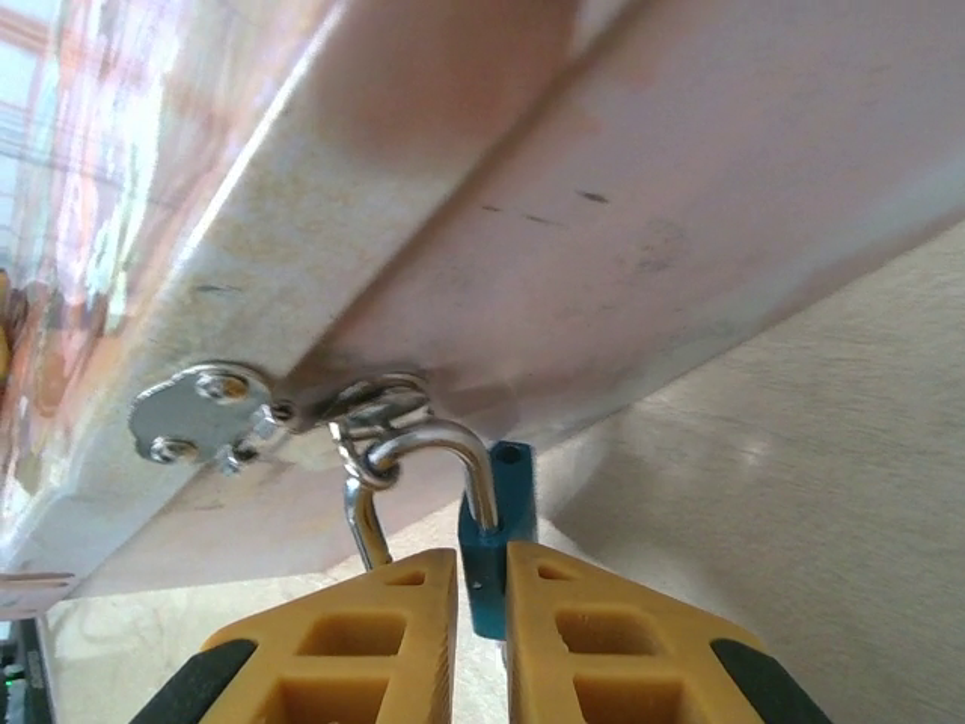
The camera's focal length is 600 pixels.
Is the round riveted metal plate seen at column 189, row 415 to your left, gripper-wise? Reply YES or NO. YES
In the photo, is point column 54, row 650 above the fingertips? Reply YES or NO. NO
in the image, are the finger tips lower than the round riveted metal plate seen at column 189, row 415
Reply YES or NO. YES
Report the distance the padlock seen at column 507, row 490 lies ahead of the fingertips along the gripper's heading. 1.2 cm
